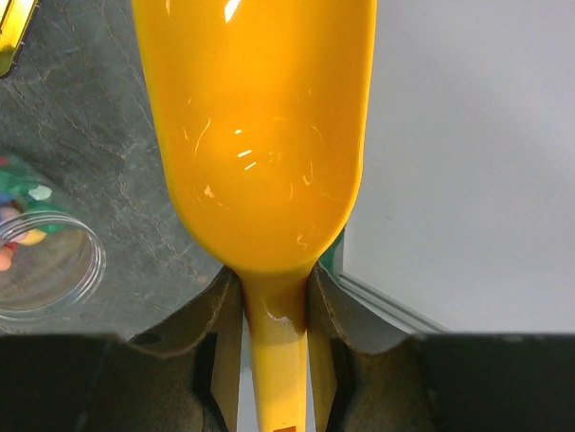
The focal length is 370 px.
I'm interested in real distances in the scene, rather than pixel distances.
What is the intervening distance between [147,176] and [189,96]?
11.21 inches

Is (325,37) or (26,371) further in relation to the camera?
(325,37)

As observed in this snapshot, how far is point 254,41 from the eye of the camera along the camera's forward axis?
0.096 metres

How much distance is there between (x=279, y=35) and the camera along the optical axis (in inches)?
3.80

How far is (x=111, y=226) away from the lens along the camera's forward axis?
0.351 meters

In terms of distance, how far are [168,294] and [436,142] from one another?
0.431m

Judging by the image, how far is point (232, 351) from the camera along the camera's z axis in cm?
9.6

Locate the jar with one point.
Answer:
(86, 270)

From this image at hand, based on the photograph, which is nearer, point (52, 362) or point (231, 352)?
point (52, 362)

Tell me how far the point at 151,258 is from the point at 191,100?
1.105 ft

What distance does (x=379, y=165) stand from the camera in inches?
25.17

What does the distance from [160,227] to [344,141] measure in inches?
12.90

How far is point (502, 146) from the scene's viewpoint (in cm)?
49.4

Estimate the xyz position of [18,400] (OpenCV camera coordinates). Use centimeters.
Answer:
(-2.2, 1.5, 3.0)

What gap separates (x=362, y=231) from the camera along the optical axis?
0.749 meters

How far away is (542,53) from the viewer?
0.416 meters

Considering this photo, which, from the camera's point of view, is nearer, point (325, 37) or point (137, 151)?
point (325, 37)

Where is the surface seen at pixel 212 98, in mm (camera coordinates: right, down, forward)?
(-20, -32, 100)
